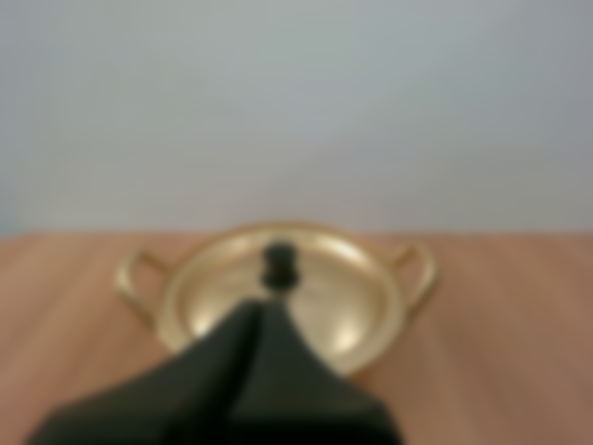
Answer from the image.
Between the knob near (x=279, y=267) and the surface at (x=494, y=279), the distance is 10 inches.
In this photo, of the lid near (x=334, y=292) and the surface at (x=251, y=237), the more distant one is the surface at (x=251, y=237).
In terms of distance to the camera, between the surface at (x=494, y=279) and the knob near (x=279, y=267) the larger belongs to the surface at (x=494, y=279).
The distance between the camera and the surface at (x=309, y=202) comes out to 17 inches.
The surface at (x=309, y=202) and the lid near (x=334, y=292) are 8 inches apart.
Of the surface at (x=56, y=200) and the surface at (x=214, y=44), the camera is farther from the surface at (x=56, y=200).
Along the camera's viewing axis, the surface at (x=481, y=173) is 16 inches out.
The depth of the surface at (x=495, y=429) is 9 inches.
